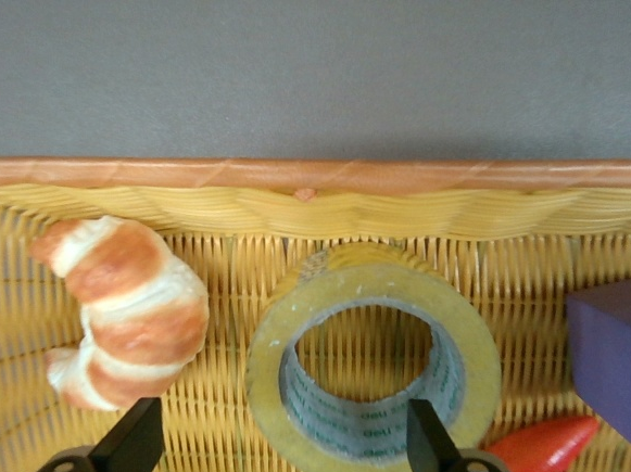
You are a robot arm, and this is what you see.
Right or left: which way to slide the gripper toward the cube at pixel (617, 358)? right
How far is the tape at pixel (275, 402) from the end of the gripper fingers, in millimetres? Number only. 28
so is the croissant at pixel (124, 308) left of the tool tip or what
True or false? true
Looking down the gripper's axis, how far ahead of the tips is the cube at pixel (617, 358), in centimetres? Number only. 2.2
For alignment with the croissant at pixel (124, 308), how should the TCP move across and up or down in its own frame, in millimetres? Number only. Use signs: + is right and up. [-70, 42]
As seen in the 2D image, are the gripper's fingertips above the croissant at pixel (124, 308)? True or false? false
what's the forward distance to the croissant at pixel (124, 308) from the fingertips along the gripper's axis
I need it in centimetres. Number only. 2.1
